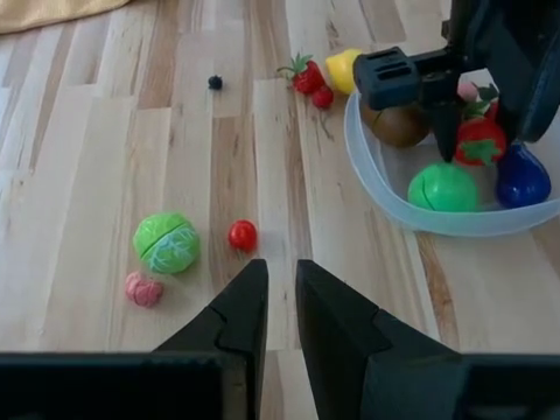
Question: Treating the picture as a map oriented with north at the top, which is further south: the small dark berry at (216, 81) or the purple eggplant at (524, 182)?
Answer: the purple eggplant

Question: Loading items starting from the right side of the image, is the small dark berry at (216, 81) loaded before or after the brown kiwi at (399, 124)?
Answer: after

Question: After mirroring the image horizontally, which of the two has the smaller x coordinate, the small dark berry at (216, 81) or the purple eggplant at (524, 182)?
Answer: the purple eggplant

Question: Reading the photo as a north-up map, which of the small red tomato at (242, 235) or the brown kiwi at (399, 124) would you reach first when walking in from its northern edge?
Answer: the brown kiwi

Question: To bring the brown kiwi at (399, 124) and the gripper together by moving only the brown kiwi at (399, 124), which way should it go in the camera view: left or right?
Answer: left

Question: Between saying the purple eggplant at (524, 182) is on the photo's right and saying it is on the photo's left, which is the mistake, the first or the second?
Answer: the second

